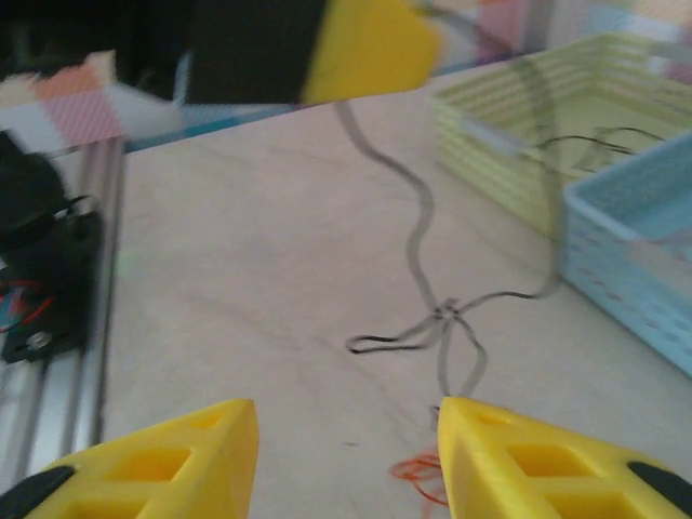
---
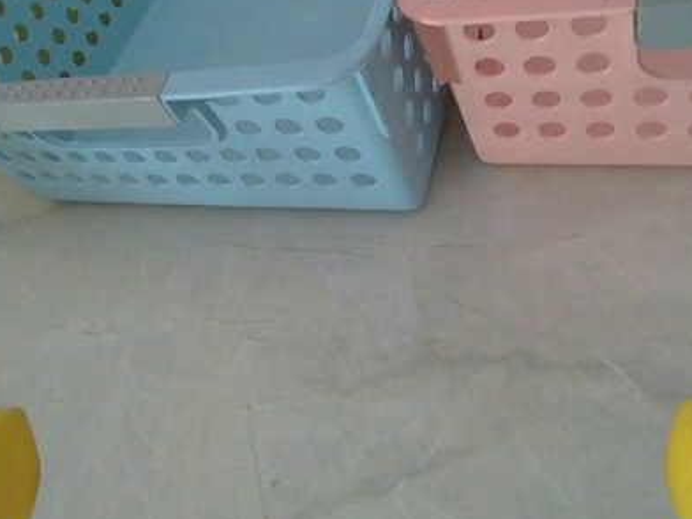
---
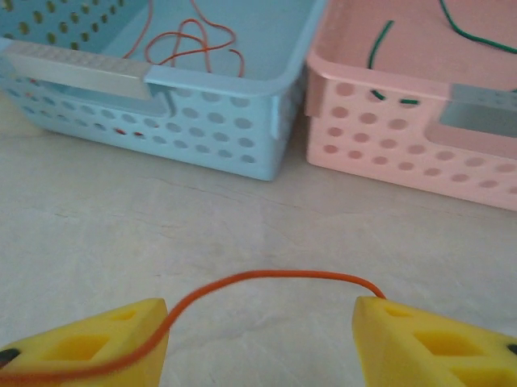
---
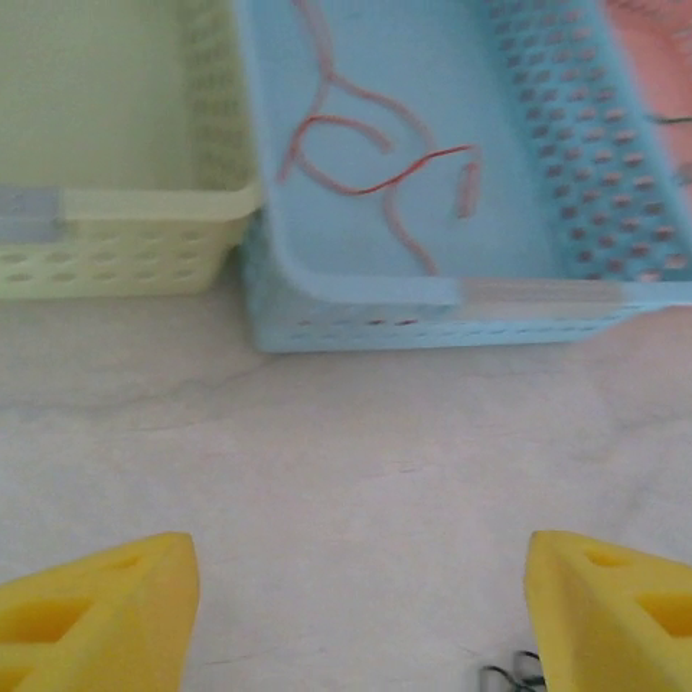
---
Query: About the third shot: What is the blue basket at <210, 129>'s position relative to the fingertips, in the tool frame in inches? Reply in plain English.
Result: Move 1.0 inches left, 1.1 inches up and 4.0 inches forward.
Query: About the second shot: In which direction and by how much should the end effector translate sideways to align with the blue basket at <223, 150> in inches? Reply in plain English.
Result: 1.6 inches left, more or less.
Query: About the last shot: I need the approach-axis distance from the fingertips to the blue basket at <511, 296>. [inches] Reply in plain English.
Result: Approximately 4.9 inches.
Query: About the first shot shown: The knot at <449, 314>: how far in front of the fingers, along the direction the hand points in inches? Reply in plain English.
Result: About 8.9 inches.
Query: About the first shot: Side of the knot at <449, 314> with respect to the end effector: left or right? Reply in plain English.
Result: Right for the knot at <449, 314>.
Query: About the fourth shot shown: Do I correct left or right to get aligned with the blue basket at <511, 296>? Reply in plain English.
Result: Right, that's it.
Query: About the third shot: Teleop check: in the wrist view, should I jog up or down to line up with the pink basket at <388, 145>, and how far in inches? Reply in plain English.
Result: Move 0.8 inches up.
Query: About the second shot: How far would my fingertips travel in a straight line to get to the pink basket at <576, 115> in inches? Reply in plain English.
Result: It's 5.9 inches.
